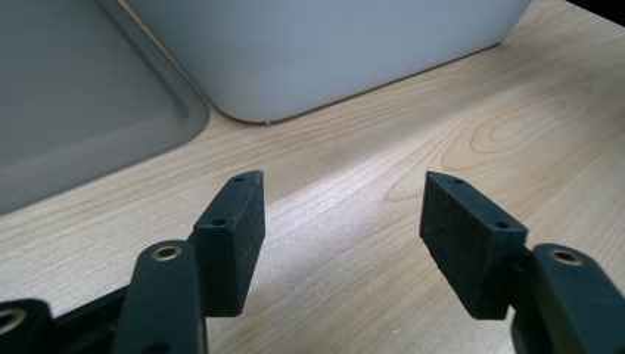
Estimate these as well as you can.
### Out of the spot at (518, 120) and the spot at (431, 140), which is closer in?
the spot at (431, 140)

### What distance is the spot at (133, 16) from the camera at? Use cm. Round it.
about 22cm

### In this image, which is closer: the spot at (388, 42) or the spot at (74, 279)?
the spot at (74, 279)

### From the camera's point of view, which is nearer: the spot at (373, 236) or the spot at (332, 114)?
the spot at (373, 236)

